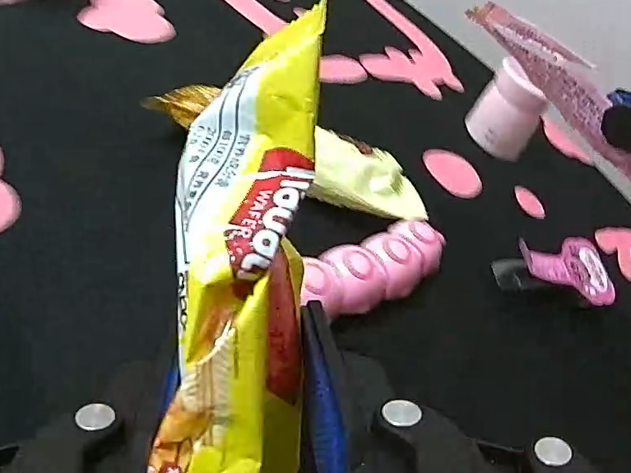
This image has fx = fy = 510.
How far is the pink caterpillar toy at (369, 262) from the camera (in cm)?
24.6
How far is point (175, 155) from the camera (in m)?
0.29
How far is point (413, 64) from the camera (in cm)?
43.8
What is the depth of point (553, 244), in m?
0.31
